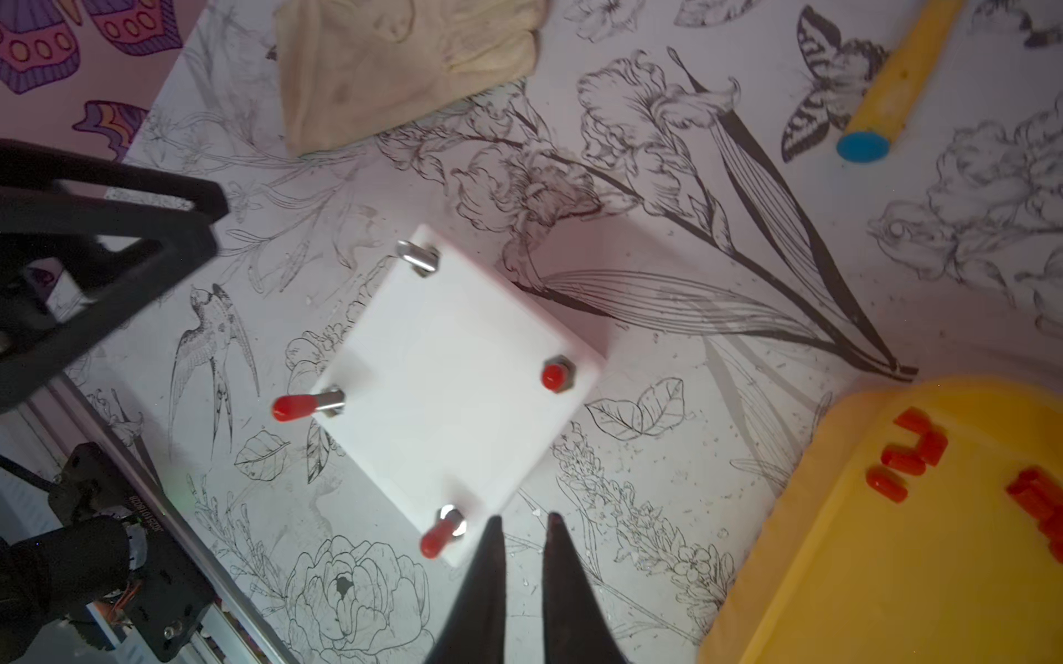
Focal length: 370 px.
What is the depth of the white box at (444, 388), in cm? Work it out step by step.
True size ≈ 10.9 cm
Endpoints: (372, 482), (521, 291)
Size in the image = √((521 - 372)² + (482 - 291)²) = 242 px
Distance = focal length × true size / size in the image = 370 × 10.9 / 242 = 16.7 cm
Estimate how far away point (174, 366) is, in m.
0.350
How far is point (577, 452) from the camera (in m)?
0.263
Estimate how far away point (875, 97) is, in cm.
21.8
